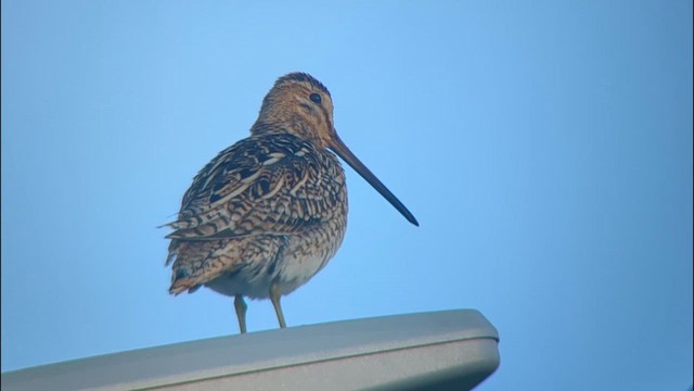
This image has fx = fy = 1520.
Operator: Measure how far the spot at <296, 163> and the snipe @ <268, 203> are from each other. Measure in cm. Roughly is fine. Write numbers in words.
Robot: five centimetres
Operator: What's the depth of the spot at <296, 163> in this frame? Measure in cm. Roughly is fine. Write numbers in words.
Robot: eighty-two centimetres
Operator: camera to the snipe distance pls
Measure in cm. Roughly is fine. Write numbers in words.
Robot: seventy-seven centimetres
